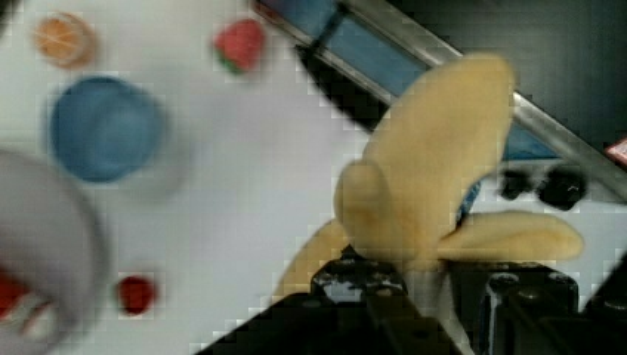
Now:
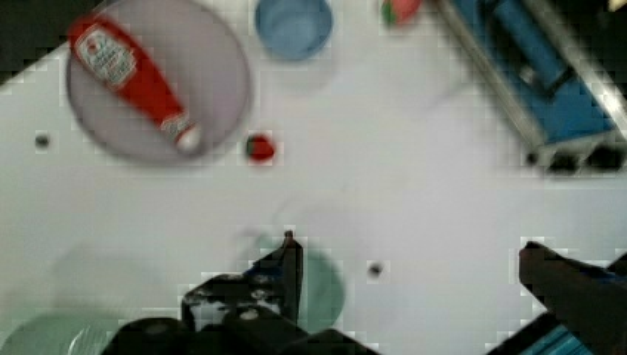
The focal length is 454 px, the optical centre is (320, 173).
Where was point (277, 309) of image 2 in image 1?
on the gripper
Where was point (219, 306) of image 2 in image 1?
on the gripper
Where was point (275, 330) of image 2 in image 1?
on the gripper
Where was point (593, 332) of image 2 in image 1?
on the gripper
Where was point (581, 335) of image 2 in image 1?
on the gripper
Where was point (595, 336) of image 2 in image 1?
on the gripper
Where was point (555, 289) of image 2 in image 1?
on the gripper
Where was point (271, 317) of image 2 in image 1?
on the gripper
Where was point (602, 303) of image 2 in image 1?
on the gripper
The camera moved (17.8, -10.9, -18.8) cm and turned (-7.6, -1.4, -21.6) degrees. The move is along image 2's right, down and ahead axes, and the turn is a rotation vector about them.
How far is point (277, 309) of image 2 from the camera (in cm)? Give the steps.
Same point in image 1: it moves with the camera, so can't triangulate
Depth ≈ 10.9 cm
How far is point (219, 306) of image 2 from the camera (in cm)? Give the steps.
Same point in image 1: it moves with the camera, so can't triangulate
Depth ≈ 10.6 cm
